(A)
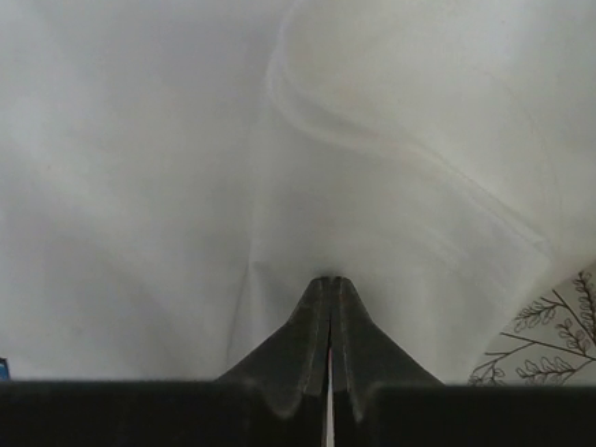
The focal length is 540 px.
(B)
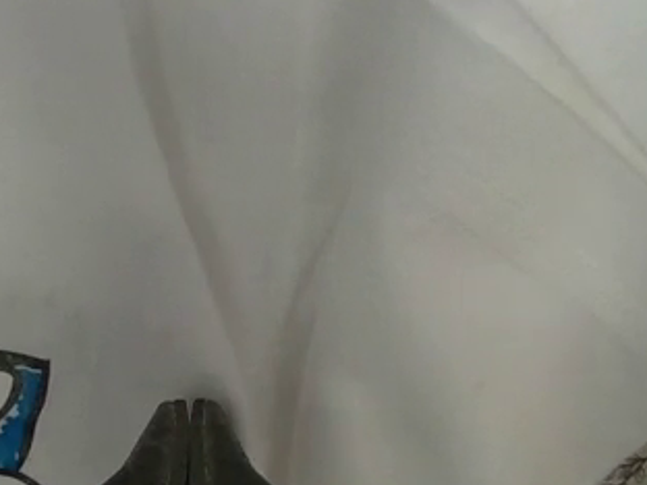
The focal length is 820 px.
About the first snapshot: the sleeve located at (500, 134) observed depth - 6 in.
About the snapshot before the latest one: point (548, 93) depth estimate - 6 in.
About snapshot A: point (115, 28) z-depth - 6 in.
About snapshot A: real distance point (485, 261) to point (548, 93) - 2 in.
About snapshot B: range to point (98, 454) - 6 in.
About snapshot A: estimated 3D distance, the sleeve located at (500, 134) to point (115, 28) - 4 in.
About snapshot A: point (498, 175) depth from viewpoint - 6 in.
